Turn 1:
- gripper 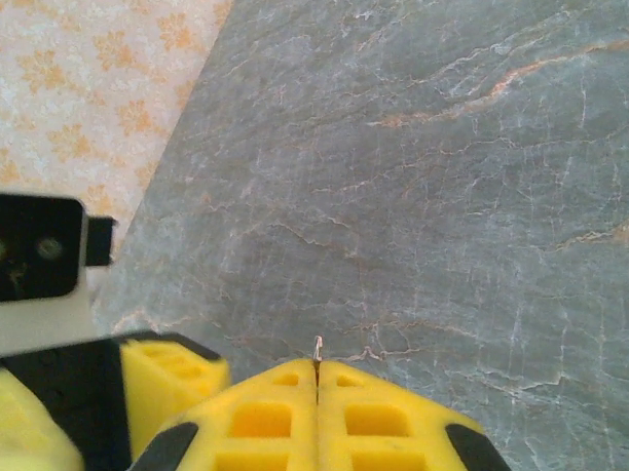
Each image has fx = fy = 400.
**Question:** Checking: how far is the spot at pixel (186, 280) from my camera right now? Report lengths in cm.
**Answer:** 42.3

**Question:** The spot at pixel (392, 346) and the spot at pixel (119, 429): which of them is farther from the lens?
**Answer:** spot at pixel (392, 346)

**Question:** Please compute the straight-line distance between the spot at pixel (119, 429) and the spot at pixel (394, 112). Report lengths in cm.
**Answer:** 25.3

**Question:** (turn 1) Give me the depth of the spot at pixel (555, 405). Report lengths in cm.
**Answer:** 17.6

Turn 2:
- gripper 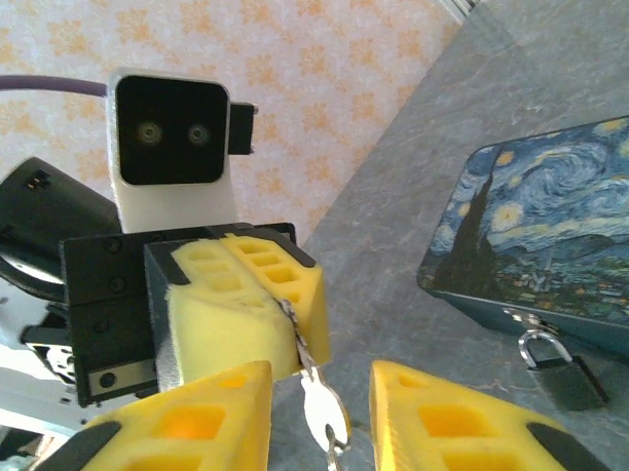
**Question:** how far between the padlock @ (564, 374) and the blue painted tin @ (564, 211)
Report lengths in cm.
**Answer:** 9.4

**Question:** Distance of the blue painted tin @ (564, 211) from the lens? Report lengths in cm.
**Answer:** 22.8

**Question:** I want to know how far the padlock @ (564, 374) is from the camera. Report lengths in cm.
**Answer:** 22.9

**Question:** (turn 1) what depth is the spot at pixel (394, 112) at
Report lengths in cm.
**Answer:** 29.2

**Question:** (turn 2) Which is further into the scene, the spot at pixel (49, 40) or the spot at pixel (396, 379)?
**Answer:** spot at pixel (49, 40)

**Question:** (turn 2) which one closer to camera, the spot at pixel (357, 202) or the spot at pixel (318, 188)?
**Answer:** spot at pixel (357, 202)

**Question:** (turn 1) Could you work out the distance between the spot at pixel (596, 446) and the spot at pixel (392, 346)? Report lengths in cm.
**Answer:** 10.5

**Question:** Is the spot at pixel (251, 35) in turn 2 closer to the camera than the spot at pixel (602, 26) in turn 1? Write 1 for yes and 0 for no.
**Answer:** 0

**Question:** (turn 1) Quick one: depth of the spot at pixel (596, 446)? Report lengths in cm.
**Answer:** 16.3

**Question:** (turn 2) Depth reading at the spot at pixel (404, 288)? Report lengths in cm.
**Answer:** 42.4

